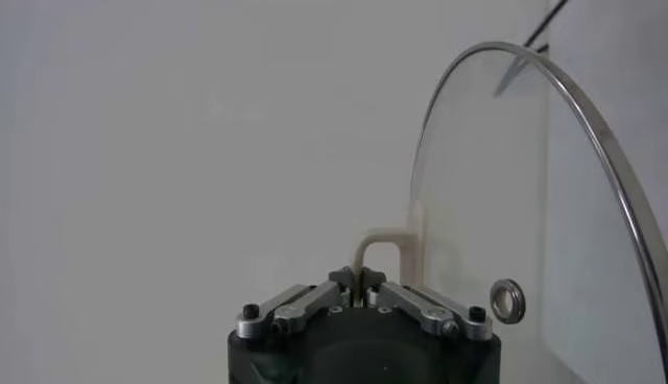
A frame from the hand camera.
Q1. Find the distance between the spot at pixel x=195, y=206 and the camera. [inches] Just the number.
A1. 20.7

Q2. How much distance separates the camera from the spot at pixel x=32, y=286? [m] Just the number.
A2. 0.541

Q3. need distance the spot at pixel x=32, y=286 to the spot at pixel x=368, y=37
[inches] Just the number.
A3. 25.8

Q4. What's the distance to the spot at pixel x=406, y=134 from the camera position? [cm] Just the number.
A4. 51.8

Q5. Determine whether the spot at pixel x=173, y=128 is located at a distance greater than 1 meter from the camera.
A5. Nope.

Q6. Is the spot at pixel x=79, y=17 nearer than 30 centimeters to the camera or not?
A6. Nope.

